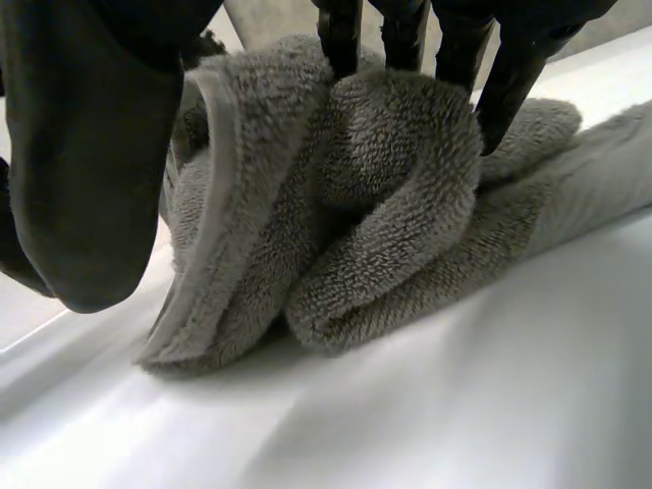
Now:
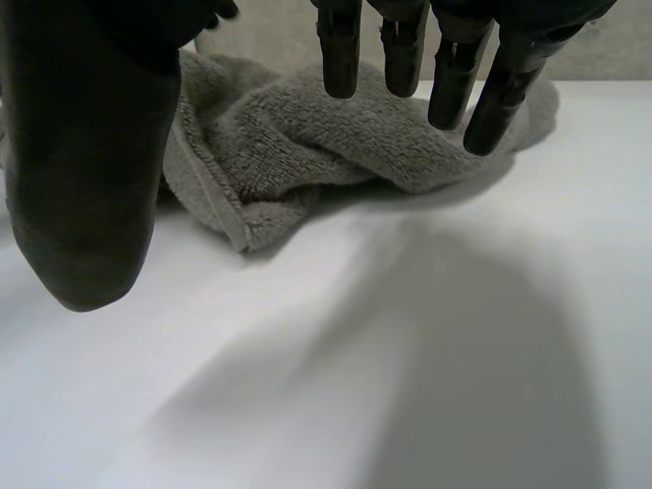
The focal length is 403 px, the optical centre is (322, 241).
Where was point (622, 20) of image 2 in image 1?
out of view
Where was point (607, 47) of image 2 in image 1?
out of view
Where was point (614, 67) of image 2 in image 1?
out of view
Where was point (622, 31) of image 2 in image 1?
out of view
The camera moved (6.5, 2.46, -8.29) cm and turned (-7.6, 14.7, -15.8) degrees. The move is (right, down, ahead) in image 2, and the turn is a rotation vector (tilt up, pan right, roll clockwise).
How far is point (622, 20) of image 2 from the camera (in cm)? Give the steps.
In image 1: out of view, so can't triangulate
Depth by eye ≈ 55.4 cm
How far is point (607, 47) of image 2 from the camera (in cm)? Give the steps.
In image 1: out of view, so can't triangulate
Depth by eye ≈ 57.5 cm
